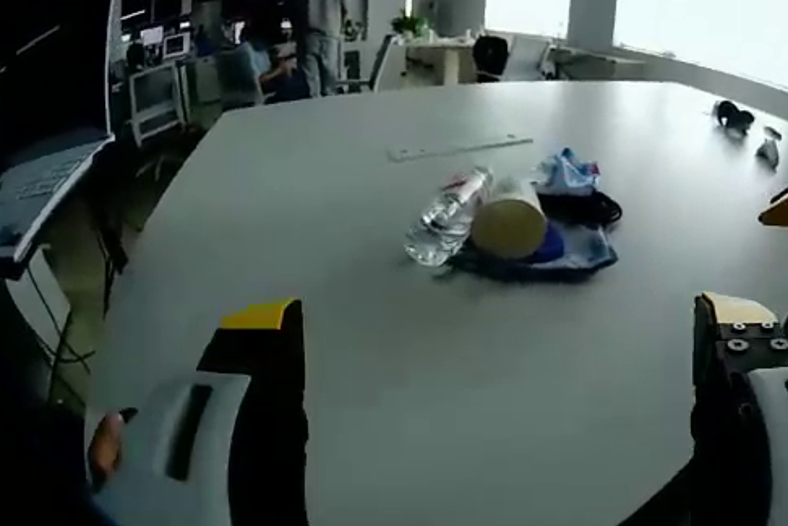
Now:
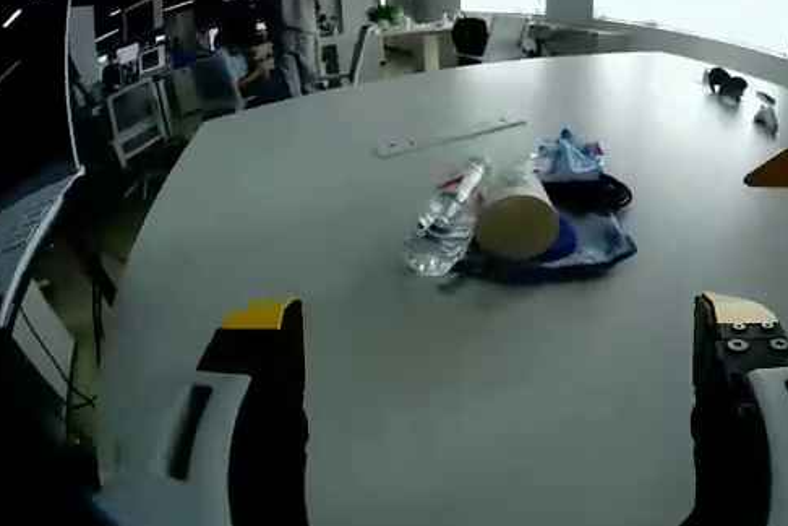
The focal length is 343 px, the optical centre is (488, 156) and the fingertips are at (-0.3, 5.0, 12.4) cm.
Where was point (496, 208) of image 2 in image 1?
[491, 210]
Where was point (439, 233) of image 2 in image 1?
[439, 229]
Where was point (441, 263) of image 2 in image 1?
[438, 255]
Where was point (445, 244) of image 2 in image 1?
[443, 239]
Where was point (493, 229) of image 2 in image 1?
[487, 229]
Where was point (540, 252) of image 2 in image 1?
[529, 254]
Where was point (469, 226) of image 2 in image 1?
[466, 225]
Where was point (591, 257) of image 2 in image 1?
[574, 262]
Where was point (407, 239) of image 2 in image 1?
[409, 232]
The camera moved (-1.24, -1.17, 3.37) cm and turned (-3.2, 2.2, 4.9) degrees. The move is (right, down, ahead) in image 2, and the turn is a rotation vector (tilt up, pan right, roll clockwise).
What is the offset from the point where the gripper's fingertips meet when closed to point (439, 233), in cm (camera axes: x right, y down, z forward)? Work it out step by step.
In image 1: (439, 229)
Lens distortion: small
Without the rotation = (439, 229) rotated by (3.2, -2.2, -4.9) degrees = (432, 214)
Disparity in y = 214 - 233 = -19 px
Pixels from centre = 214 - 156 = 58 px
Depth = (focal length * move down - pixels from centre * move ahead) / disparity = (343 * (-1.17) - 58 * 3.37) / (-19) = (-401.31 - 195.46) / (-19) = -596.77 / (-19) = 31.4 cm
Right of the camera: about -4.6 cm
Down from the camera: about 7.2 cm
From the fingertips = (right, down, depth) - fingertips = (-4.6, 7.2, 31.4) - (-0.3, 5.0, 12.4) = (-4.3, 2.2, 19.0) cm
Between the fingers? no
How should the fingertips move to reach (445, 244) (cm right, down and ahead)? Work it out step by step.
In image 1: (443, 239)
Lens distortion: small
Without the rotation = (443, 239) rotated by (3.2, -2.2, -4.9) degrees = (437, 223)
Disparity in y = 223 - 244 = -21 px
Pixels from centre = 223 - 156 = 67 px
Depth = (focal length * move down - pixels from centre * move ahead) / disparity = (343 * (-1.17) - 67 * 3.37) / (-21) = (-401.31 - 225.79) / (-21) = -627.1 / (-21) = 29.9 cm
Right of the camera: about -3.9 cm
Down from the camera: about 7.9 cm
From the fingertips = (right, down, depth) - fingertips = (-3.9, 7.9, 29.9) - (-0.3, 5.0, 12.4) = (-3.6, 2.9, 17.5) cm
Between the fingers? no
